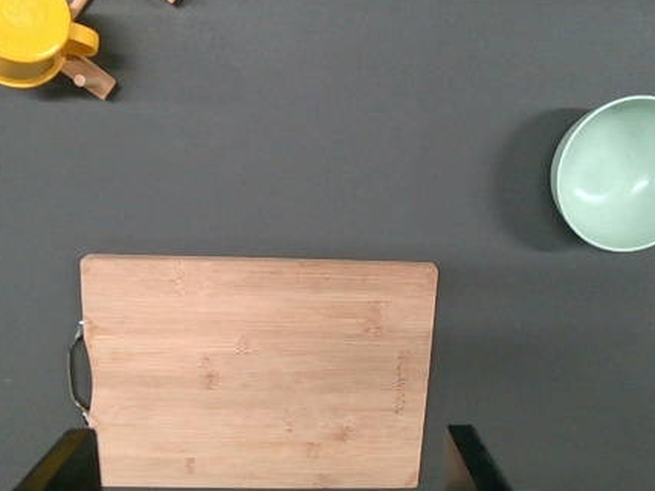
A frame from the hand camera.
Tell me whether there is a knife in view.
No, there is no knife in view.
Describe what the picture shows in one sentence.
A wooden cutting board with a metal handle lies on a dark grey surface, with a pale green bowl to the upper right and a yellow mug on a wooden piece in the top left corner.
distance camera the cutting board at 258,372
Round it.
The cutting board at 258,372 sits about 57 cm away.
Order the spot at 121,320 and the spot at 522,482 by distance to the camera: which is closest?
I'd say the spot at 121,320.
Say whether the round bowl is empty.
Yes, it's empty.
